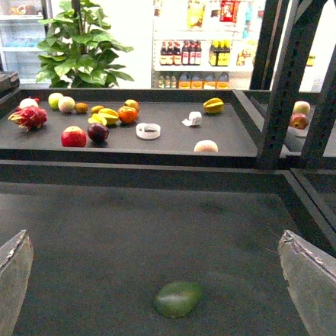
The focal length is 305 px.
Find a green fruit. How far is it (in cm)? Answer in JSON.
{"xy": [178, 297], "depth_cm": 53.4}
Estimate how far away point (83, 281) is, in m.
0.615
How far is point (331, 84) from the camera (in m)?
0.761
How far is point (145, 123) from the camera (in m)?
1.334
